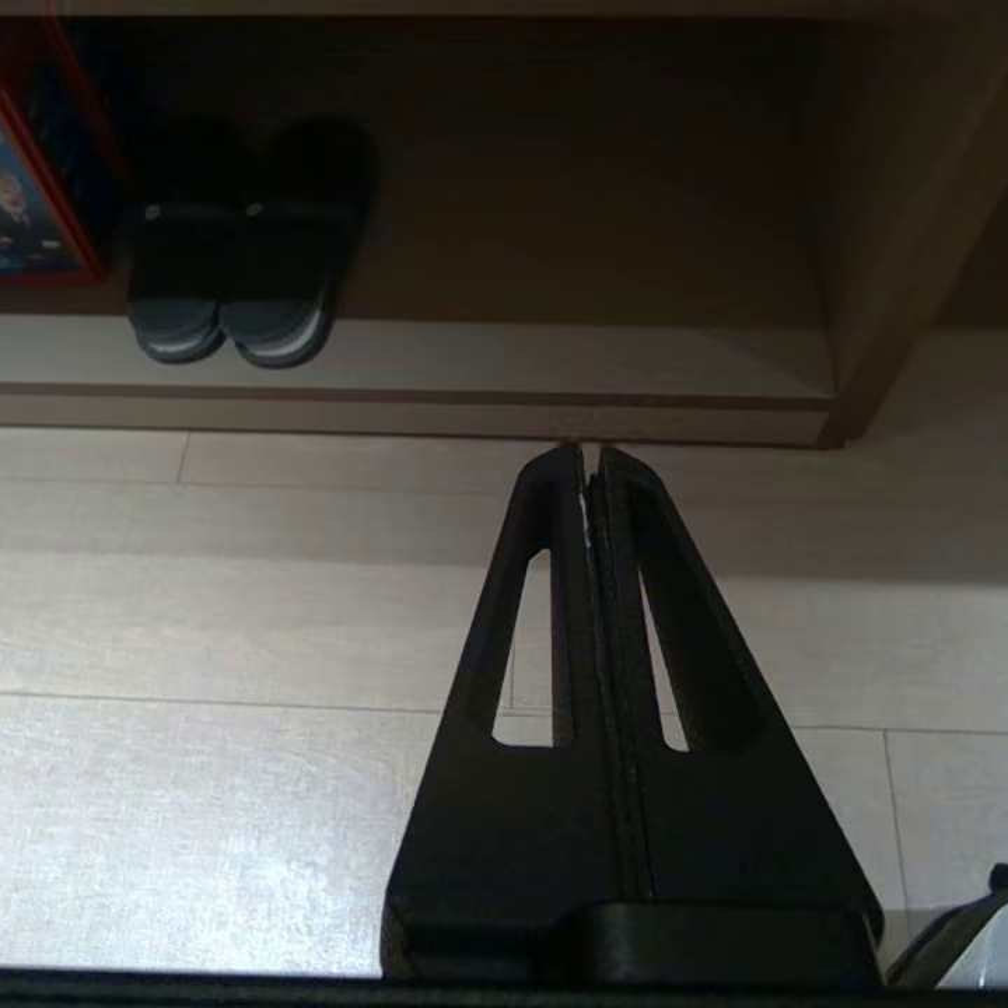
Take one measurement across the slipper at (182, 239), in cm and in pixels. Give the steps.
True span ≈ 9.4 cm
Endpoints: (133, 232), (236, 247)
Apparent span = sqrt((236 - 133)^2 + (247 - 232)^2) = 104 px
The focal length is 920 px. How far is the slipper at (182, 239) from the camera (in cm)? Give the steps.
Depth = focal length * true span / apparent span = 920 * 9.4 / 104 = 83.2 cm
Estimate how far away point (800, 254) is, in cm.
81.2
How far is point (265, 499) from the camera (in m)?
0.802
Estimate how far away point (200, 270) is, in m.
0.783
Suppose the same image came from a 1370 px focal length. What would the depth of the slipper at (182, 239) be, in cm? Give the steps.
Depth = focal length * true span / apparent span = 1370 * 9.4 / 104 = 123.8 cm
